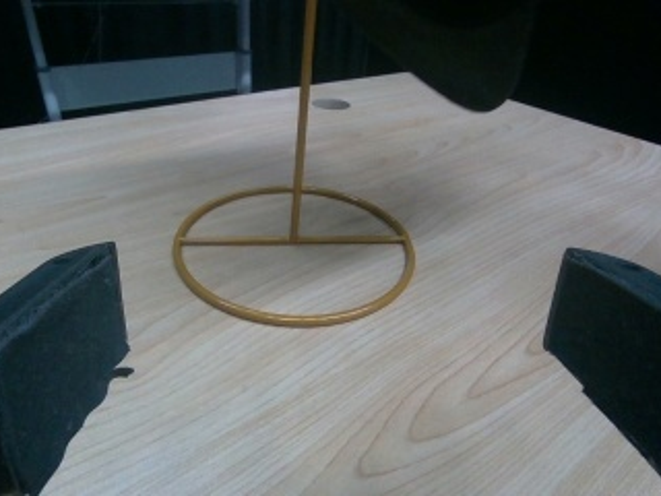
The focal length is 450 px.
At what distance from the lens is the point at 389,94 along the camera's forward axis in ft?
2.104

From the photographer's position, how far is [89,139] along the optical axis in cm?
42.9

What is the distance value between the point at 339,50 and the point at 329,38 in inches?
3.64

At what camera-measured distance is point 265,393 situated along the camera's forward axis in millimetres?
202

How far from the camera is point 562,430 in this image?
0.667ft

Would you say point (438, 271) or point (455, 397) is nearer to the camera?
point (455, 397)

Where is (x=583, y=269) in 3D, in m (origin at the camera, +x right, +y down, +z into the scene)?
(0.045, 0.004, 0.085)

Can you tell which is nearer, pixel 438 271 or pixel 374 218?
pixel 438 271

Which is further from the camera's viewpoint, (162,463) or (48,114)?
(48,114)

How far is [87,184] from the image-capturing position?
0.351 meters

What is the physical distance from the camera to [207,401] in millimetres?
196

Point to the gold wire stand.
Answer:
(298, 242)

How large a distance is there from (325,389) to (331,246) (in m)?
0.119

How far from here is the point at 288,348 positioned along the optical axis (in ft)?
0.744

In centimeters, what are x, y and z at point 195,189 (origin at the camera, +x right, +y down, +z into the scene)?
(-11.1, -4.8, 36.0)

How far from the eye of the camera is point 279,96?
600mm

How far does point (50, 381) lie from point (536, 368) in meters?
0.226

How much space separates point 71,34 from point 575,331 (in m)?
1.964
